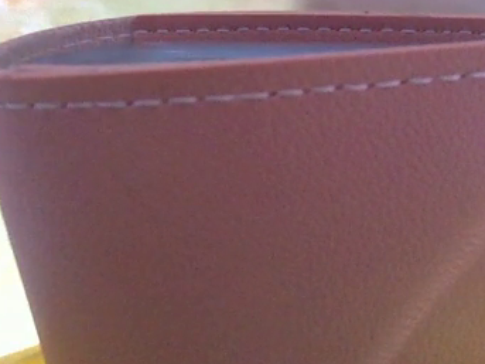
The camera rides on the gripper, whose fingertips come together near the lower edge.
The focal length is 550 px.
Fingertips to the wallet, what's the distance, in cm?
Roughly 5 cm
